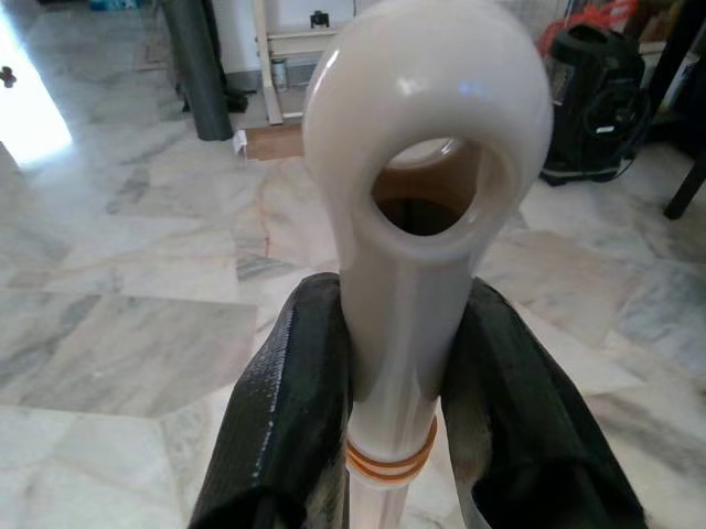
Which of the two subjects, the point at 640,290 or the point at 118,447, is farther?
the point at 640,290

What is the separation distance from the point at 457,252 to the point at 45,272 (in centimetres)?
139.2

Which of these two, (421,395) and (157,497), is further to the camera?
(157,497)

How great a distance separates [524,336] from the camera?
72mm

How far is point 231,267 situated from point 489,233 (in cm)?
117.5

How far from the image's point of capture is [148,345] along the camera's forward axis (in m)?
1.009

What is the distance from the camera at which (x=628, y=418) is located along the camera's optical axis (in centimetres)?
88.2

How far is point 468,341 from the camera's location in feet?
0.246

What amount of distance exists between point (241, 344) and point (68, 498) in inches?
15.94

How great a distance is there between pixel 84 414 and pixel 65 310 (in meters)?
0.314

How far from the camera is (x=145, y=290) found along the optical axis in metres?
1.129

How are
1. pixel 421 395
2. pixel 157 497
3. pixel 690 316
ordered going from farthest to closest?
pixel 690 316 > pixel 157 497 > pixel 421 395

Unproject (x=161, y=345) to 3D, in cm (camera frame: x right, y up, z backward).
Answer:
(-44.0, -18.8, -100.9)

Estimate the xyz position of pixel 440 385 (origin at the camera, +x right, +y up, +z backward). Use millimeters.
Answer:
(16, -24, -88)

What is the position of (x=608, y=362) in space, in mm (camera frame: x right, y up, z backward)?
(543, -217, -970)

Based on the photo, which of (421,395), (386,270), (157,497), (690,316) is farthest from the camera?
(690,316)

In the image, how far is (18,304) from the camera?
43.29 inches

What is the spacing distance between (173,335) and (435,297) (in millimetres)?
1067

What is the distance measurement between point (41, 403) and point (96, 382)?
10.5cm

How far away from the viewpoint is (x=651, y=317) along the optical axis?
3.481 feet

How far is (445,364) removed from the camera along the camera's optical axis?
0.270ft

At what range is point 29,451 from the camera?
849 mm

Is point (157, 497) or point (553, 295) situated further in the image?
point (553, 295)
